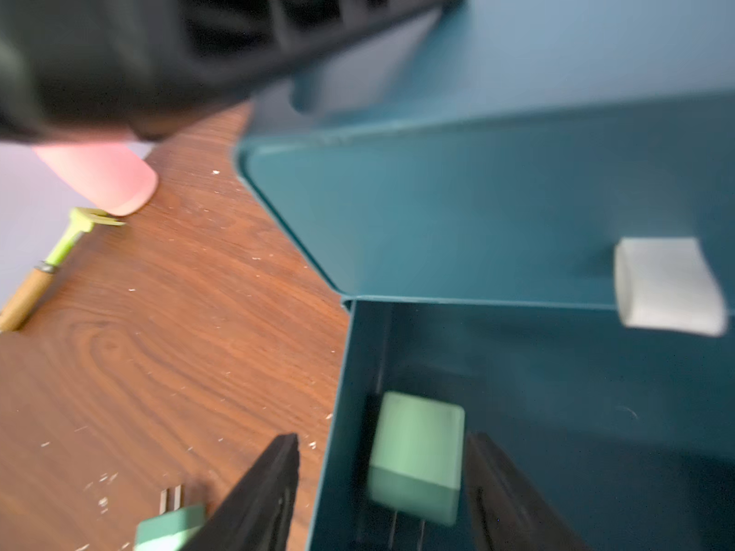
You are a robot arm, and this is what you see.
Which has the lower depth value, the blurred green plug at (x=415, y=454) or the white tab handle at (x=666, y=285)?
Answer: The white tab handle.
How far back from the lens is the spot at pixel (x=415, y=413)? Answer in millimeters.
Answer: 146 millimeters.
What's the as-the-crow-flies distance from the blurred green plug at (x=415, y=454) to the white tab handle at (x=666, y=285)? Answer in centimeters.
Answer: 11.0 centimeters.
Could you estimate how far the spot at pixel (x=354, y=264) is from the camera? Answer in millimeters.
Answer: 102 millimeters.
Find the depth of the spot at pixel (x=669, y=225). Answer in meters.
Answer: 0.068 meters.
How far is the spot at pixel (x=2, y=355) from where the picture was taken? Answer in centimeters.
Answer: 37.4 centimeters.
